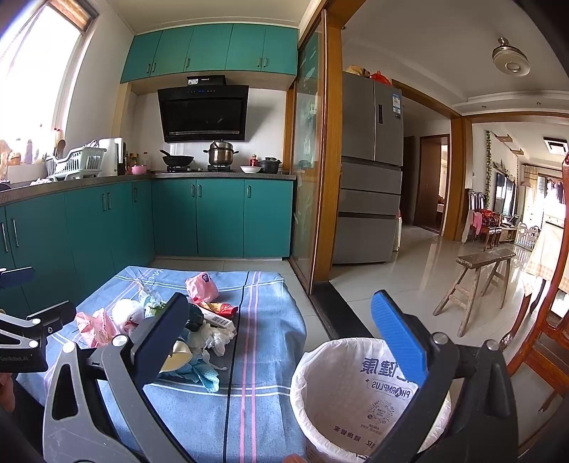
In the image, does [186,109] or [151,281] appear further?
[186,109]

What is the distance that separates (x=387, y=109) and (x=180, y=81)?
2.068 meters

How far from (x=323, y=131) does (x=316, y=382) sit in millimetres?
1271

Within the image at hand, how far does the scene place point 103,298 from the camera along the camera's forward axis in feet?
1.311

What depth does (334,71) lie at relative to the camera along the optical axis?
120.9cm

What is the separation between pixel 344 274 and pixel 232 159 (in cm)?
148.0

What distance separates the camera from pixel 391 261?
2.143 m

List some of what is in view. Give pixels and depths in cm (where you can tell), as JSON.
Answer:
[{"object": "white-lined trash bin", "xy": [355, 395], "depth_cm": 35.5}, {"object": "wooden stool", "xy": [473, 283]}, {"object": "table", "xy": [263, 356], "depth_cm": 32.6}, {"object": "fridge", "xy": [370, 171], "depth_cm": 178.9}, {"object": "wooden chair", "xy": [544, 335]}]

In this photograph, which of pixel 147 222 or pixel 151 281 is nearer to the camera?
pixel 151 281

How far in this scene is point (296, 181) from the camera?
188.9cm

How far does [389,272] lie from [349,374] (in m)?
1.715

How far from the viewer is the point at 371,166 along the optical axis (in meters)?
1.780

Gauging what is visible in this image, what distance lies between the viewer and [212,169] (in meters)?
1.922

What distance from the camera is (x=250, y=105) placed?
2.118 m

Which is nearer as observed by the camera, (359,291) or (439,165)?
(359,291)

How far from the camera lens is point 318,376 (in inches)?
13.22

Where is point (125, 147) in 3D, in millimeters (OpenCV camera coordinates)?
(-1167, -621, 1236)

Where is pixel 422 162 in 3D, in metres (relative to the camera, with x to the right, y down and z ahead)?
(3.054, -1.485, 3.874)
